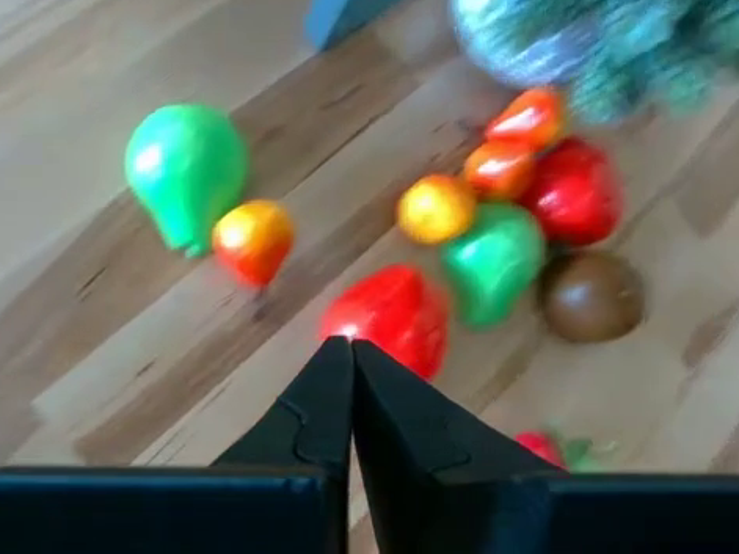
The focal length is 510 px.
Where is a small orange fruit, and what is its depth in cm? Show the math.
Pixel: (253, 237)
Edges: (227, 269), (285, 212)
Size in the image = √((285 − 227)² + (269 − 212)²) = 81 px
Real size ≈ 3.4 cm
Distance = focal length × real size ÷ size in the image = 510 × 3.4 ÷ 81 = 21.4 cm
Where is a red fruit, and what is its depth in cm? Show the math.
Pixel: (391, 314)
Edges: (342, 293), (446, 334)
Size in the image = √((446 − 342)² + (334 − 293)²) = 112 px
Real size ≈ 5.0 cm
Distance = focal length × real size ÷ size in the image = 510 × 5.0 ÷ 112 = 22.8 cm
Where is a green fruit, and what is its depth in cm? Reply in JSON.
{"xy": [491, 261], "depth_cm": 23.4}
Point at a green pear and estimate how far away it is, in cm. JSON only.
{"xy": [184, 168], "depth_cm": 20.2}
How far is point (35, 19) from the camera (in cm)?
21.1
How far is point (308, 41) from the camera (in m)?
0.243
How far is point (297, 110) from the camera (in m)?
0.238
